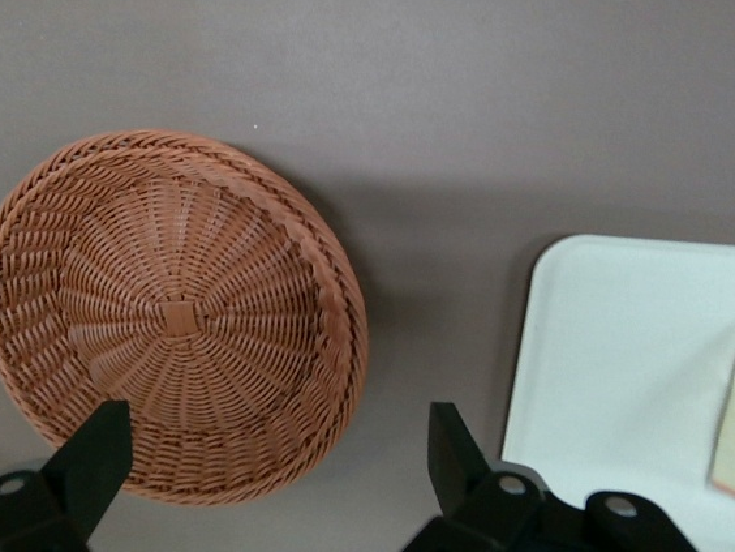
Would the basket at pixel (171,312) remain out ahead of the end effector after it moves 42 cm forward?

nope

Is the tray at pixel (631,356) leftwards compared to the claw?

nope

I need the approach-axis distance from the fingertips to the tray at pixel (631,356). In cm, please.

20.8 cm

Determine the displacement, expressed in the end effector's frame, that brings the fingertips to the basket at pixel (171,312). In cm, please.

left by 10.5 cm, down by 3.9 cm and forward by 23.3 cm

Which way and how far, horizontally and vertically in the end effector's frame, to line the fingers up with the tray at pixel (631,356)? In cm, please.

right by 24.8 cm and down by 6.7 cm

